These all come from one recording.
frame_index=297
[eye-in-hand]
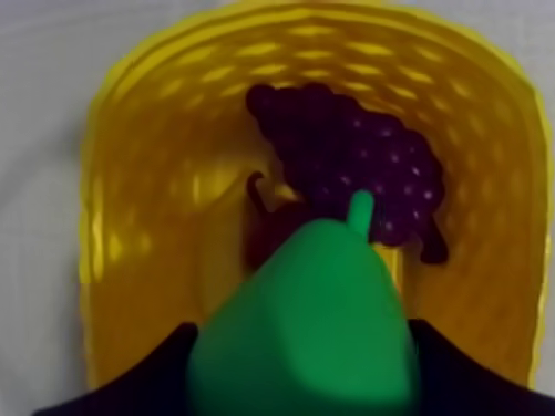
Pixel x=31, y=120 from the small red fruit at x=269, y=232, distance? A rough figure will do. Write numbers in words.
nine inches
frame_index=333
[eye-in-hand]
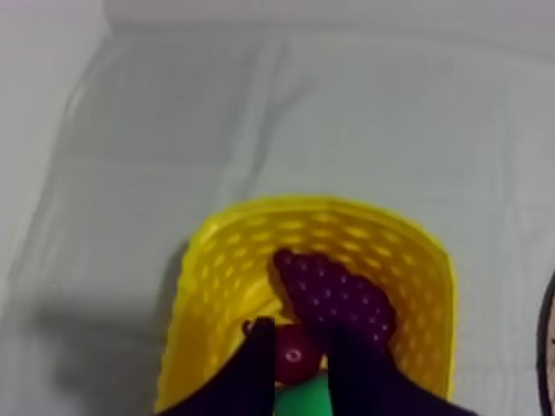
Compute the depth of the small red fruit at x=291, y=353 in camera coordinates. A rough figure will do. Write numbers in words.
thirteen inches
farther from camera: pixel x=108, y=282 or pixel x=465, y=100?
pixel x=465, y=100
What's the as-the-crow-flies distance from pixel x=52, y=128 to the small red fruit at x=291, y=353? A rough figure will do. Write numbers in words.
sixteen inches
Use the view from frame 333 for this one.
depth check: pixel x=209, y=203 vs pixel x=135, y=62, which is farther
pixel x=135, y=62
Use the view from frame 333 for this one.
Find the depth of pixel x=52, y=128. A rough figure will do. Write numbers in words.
nineteen inches
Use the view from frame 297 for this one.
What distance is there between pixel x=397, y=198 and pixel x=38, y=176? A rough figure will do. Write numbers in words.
ten inches
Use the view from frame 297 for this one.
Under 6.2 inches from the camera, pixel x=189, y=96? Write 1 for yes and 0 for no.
0
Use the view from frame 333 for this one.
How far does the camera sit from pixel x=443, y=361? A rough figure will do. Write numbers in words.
ten inches
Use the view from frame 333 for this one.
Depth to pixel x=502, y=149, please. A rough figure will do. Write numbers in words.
seventeen inches
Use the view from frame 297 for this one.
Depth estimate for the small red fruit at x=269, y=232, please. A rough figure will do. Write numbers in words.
nine inches
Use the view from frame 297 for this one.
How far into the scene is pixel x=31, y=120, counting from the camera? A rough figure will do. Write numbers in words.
twelve inches
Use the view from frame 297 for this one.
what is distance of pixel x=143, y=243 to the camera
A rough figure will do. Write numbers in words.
nine inches
